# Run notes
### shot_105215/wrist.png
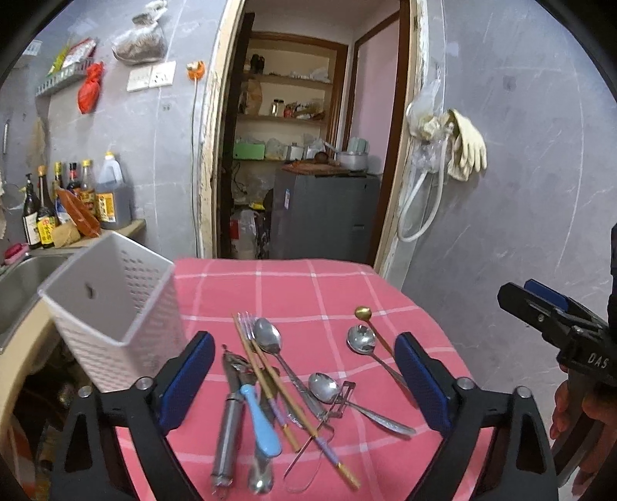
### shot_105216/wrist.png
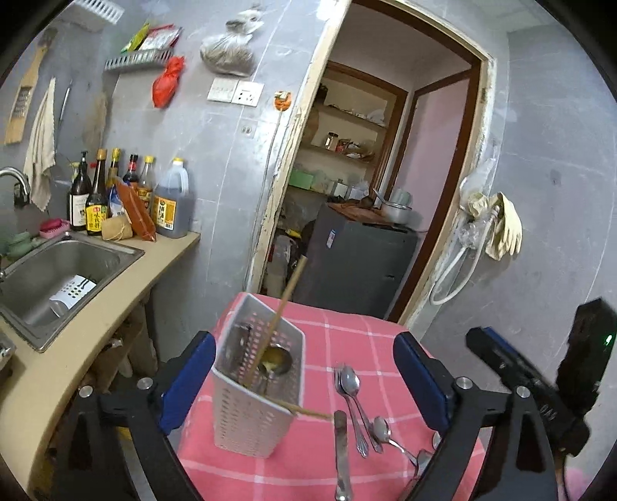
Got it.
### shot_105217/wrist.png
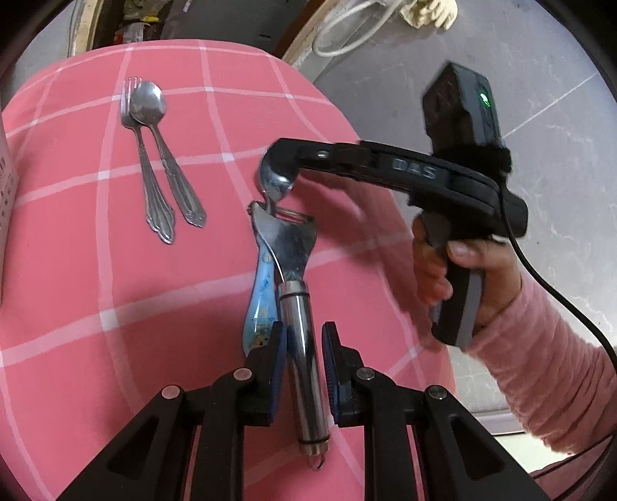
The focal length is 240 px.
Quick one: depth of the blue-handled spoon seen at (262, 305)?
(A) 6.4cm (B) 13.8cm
B
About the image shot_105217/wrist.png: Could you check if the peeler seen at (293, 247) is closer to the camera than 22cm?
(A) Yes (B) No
A
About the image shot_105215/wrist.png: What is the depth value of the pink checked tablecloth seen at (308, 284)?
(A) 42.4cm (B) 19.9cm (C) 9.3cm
A
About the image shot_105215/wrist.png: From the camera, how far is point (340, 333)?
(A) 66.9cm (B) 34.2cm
B
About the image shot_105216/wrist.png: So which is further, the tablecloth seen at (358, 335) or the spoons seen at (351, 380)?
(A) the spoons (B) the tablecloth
B
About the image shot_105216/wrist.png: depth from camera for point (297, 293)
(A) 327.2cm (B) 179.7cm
B
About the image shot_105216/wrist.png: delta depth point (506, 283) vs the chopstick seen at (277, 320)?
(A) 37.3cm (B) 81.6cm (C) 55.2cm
A
